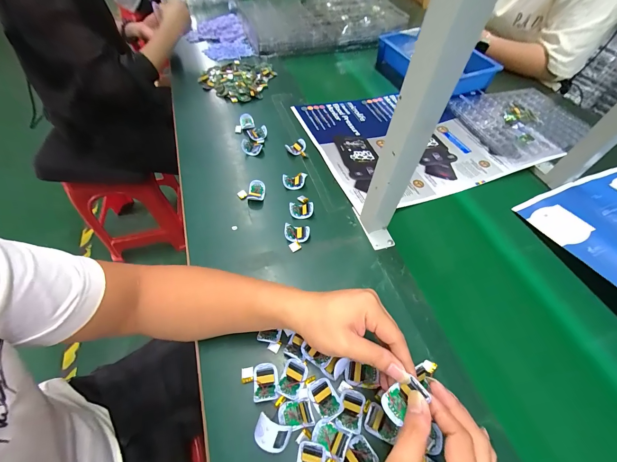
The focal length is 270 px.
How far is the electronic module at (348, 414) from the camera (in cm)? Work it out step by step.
Edge pixels: (356, 390), (347, 430)
Physical span ≈ 4.9 cm
Apparent span = √((356 - 347)² + (430 - 390)²) = 41 px
Depth = focal length × physical span / apparent span = 270 × 4.9 / 41 = 32.3 cm
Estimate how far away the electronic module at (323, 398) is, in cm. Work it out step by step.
Edge pixels: (314, 381), (335, 417)
Physical span ≈ 5.1 cm
Apparent span = √((335 - 314)² + (417 - 381)²) = 42 px
Depth = focal length × physical span / apparent span = 270 × 5.1 / 42 = 32.8 cm
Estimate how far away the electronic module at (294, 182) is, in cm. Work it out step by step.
Edge pixels: (282, 176), (307, 176)
Physical span ≈ 5.0 cm
Apparent span = 307 - 282 = 25 px
Depth = focal length × physical span / apparent span = 270 × 5.0 / 25 = 54.0 cm
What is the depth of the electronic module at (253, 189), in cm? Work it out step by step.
Edge pixels: (237, 193), (265, 193)
Physical span ≈ 5.4 cm
Apparent span = 265 - 237 = 28 px
Depth = focal length × physical span / apparent span = 270 × 5.4 / 28 = 52.1 cm
